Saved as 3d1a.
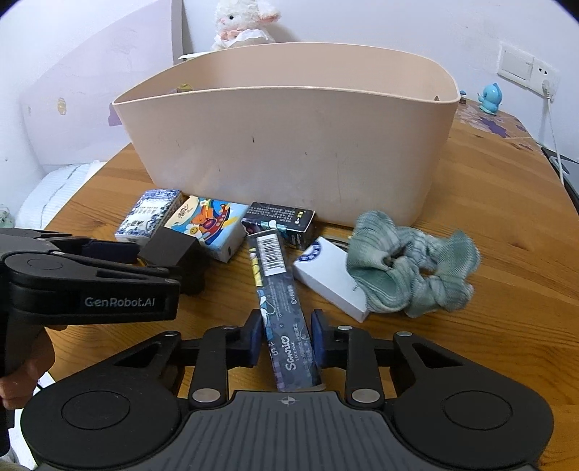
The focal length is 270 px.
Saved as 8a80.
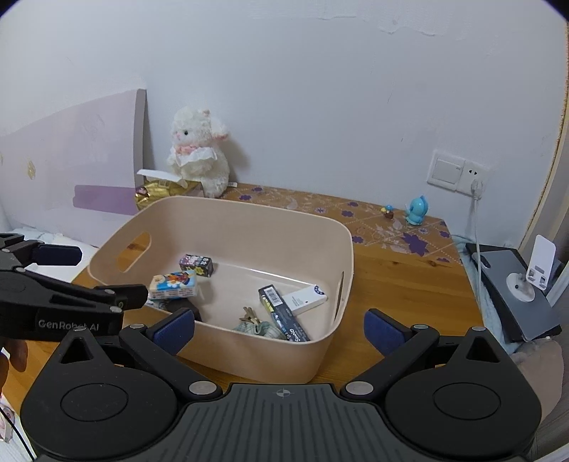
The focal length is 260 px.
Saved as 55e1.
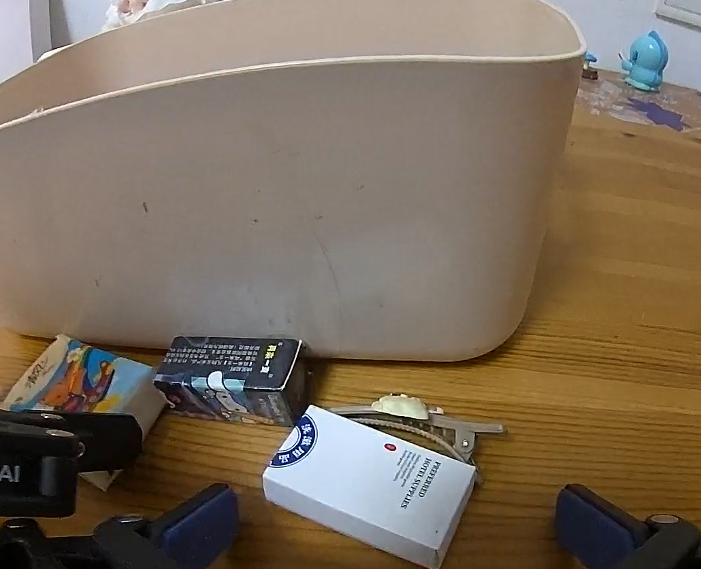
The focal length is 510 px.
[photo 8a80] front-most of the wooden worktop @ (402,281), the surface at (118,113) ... The wooden worktop @ (402,281).
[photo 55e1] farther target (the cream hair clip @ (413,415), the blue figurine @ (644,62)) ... The blue figurine.
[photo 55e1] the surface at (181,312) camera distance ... 177 mm.
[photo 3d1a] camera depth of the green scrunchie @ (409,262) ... 150 mm.
